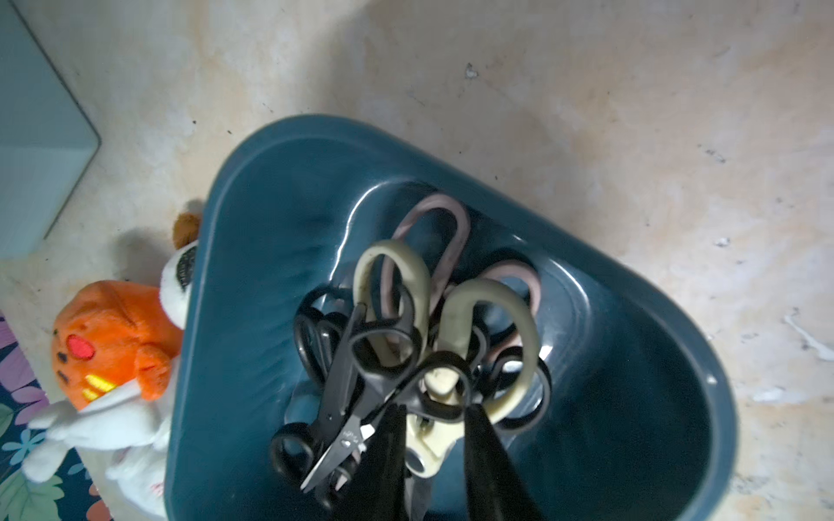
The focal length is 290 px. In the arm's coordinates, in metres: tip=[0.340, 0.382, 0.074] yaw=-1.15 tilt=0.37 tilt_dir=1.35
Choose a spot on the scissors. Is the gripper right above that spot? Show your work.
Scissors: pixel (335, 393)
Spot straight below the gripper: (441, 383)
Offset right in the image ≈ -0.051 m
Offset up in the image ≈ -0.019 m
Image right, in the arm's axes = (cos(yaw), sin(yaw)) = (cos(-1.15), sin(-1.15)) = (0.408, -0.913)
Image up, in the arm's axes = (-sin(yaw), cos(yaw)) = (0.913, 0.408)
Move = offset right * image right + offset up * image up = -0.051 * (0.408, -0.913) + (-0.019) * (0.913, 0.408) = (-0.038, 0.039) m
Goal = tip + move = (0.340, 0.382) + (-0.038, 0.039) = (0.302, 0.421) m
Distance to move = sqrt((-0.038)^2 + 0.039^2) = 0.054 m
Lined up (within 0.02 m)? 0.054 >= 0.02, so no
